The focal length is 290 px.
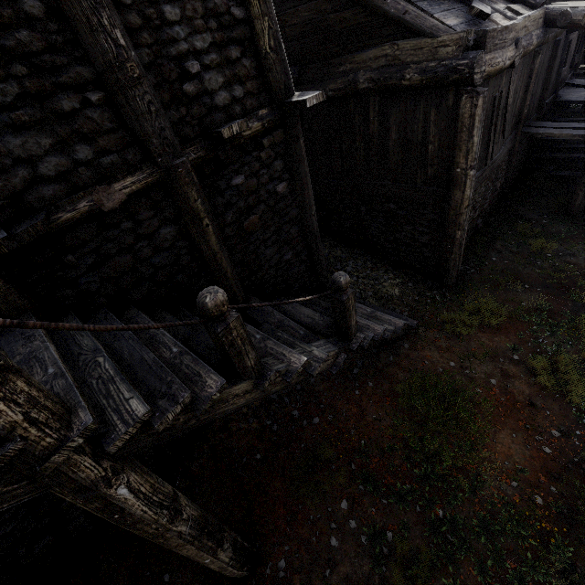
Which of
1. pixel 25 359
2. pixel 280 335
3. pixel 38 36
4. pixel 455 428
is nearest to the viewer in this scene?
pixel 25 359

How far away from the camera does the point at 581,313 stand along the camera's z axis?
659cm

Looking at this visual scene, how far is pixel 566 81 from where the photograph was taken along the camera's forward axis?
1307cm

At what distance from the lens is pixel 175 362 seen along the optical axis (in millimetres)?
3166

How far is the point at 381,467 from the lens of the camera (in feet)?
17.4

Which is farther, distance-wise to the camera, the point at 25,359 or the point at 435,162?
the point at 435,162

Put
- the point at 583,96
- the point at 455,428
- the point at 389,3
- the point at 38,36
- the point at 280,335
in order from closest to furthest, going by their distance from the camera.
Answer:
the point at 38,36
the point at 280,335
the point at 455,428
the point at 389,3
the point at 583,96

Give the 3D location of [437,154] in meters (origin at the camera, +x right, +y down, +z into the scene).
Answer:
(3.30, -3.14, 6.67)

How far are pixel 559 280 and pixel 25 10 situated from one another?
11.1m

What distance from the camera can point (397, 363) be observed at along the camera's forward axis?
676cm

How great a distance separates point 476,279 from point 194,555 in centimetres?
869

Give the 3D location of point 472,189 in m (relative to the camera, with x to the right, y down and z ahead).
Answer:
(4.08, -2.34, 6.64)

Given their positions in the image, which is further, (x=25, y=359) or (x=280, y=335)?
(x=280, y=335)

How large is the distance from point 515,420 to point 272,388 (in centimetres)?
498

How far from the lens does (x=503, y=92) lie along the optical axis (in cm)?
720

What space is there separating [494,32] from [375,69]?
7.52ft

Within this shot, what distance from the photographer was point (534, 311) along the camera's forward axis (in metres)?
7.22

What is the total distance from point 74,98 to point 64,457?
3.51 meters

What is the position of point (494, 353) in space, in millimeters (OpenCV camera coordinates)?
(4551, 1366, 6574)

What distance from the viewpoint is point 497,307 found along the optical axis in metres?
7.49

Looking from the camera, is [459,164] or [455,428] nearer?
[455,428]

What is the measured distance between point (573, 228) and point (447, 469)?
895 cm

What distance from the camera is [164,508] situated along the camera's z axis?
2.78 m
